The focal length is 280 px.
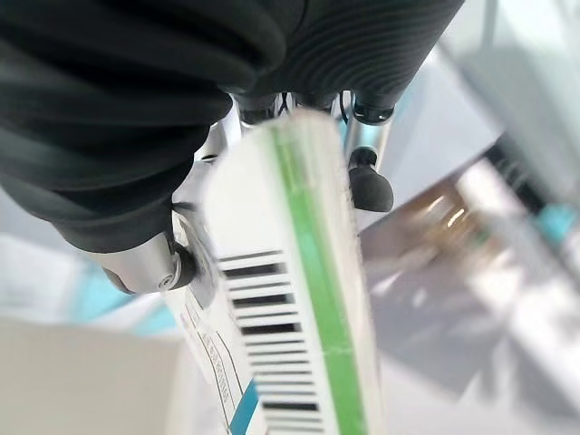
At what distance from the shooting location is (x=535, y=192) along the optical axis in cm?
17.6

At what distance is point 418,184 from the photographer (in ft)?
0.56

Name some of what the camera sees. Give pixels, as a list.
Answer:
- barcode (290, 345)
